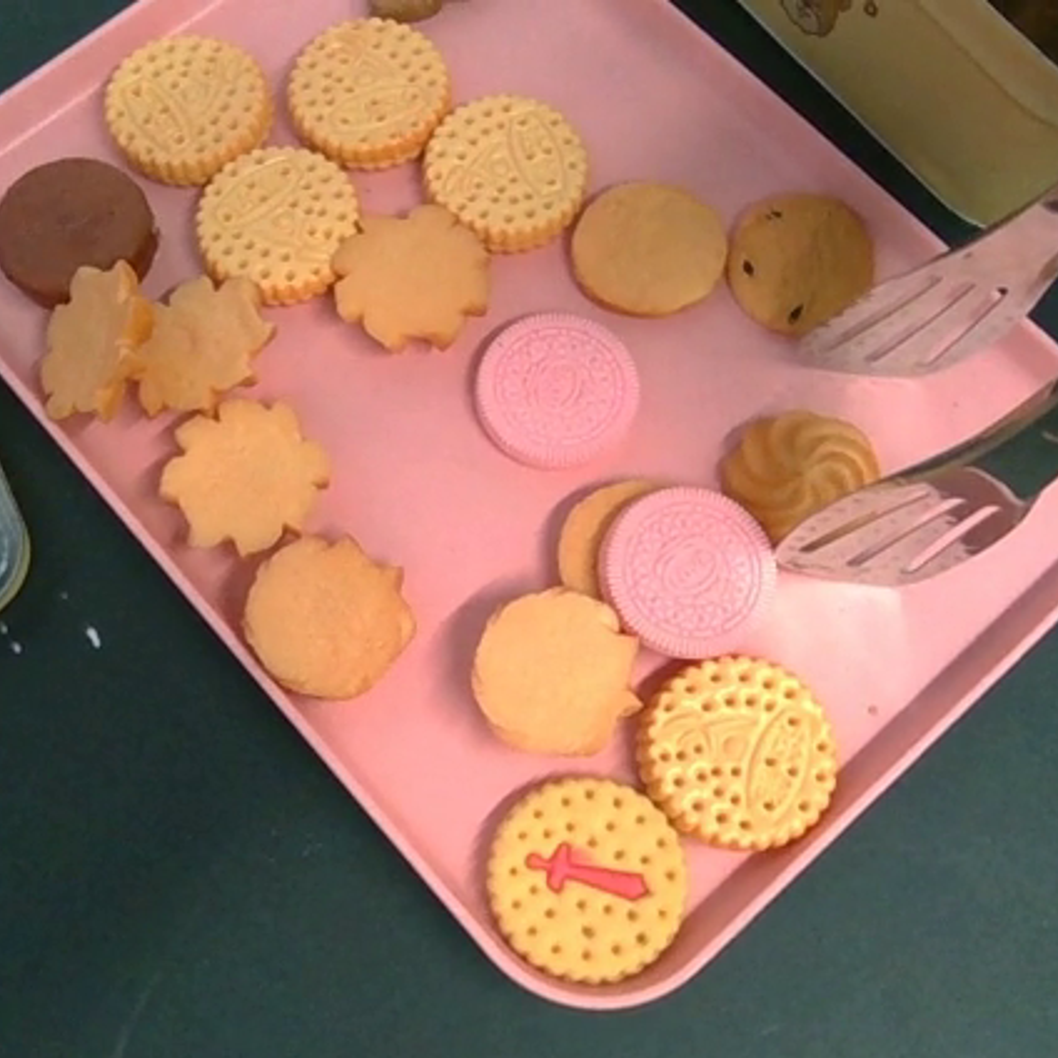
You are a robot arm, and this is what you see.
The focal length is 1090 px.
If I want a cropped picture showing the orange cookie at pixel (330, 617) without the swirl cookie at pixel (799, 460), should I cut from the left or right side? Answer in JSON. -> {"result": "right"}
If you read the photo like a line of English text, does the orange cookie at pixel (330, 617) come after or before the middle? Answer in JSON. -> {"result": "before"}
